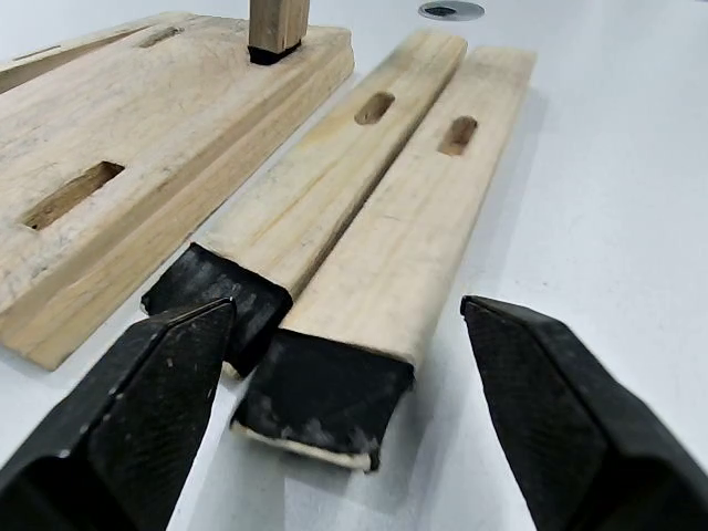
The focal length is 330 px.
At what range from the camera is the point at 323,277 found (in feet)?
0.35

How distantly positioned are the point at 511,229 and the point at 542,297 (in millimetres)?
35

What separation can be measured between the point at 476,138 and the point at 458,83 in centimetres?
5.2

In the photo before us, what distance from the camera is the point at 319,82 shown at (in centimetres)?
20.2

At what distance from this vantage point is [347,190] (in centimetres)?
12.9

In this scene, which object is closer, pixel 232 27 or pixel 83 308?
pixel 83 308

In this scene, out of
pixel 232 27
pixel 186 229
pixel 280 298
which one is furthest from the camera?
pixel 232 27

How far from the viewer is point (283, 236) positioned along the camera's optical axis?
11.6 cm

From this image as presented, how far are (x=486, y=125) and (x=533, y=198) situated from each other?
40 millimetres

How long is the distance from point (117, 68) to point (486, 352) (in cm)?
24.2

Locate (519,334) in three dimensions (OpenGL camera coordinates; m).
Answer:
(0.035, -0.010, -0.070)

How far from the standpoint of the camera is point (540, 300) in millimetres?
126

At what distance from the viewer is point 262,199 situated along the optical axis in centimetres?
12.7

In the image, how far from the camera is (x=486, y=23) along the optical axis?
28.1 centimetres

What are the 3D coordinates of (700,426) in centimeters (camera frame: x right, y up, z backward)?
(10.6, -4.2, -9.9)

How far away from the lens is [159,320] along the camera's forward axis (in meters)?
0.07

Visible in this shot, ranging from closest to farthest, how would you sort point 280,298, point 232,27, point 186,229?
point 280,298
point 186,229
point 232,27

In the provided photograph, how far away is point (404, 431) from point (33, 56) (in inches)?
12.60

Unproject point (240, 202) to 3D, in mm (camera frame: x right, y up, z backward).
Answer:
(-41, 32, -126)

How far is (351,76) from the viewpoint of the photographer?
23.4cm

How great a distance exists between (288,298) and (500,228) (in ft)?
0.33

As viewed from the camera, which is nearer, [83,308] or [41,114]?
[83,308]

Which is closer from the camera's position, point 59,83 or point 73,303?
point 73,303
